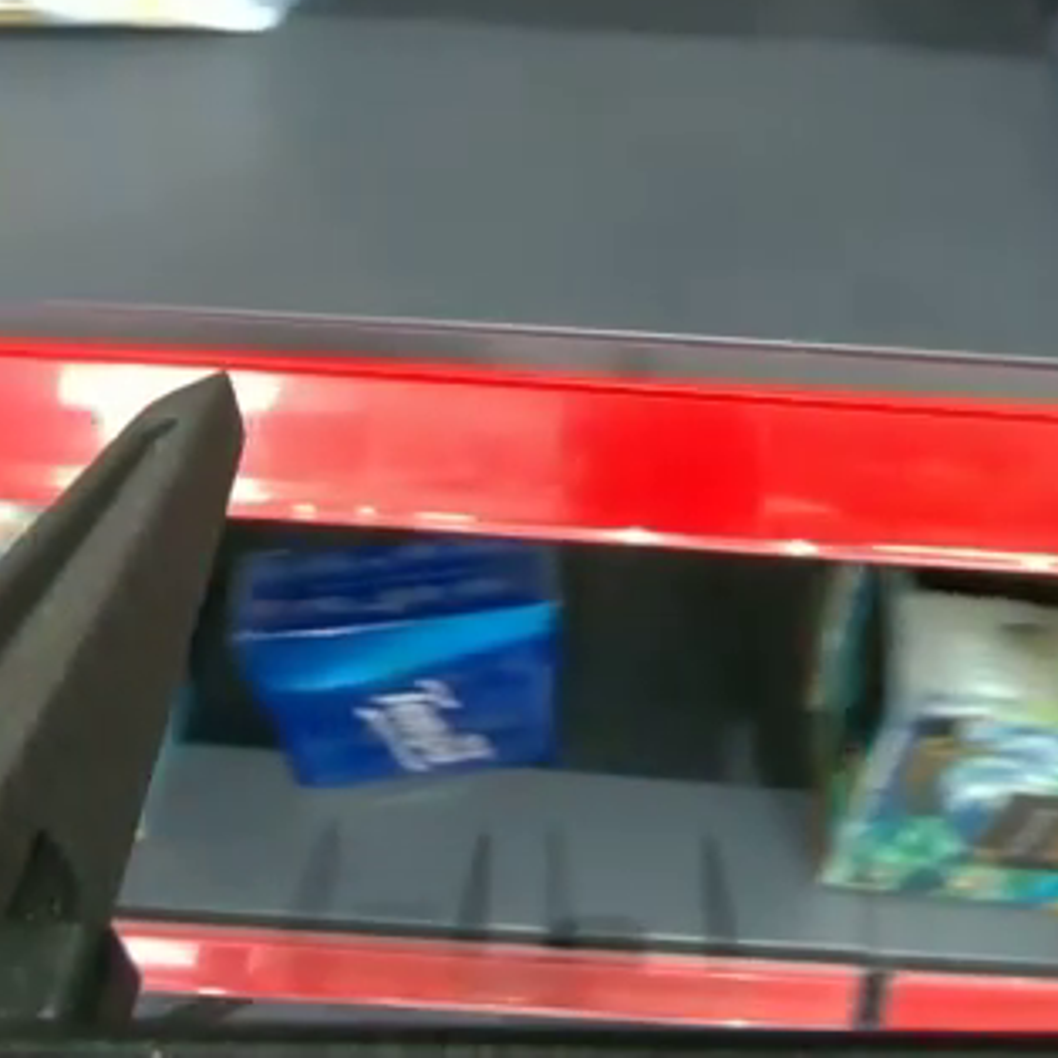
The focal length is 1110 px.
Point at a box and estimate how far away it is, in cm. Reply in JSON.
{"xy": [392, 635], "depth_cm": 49.4}
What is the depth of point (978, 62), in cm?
32.5
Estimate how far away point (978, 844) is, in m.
0.51
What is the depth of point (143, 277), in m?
0.26
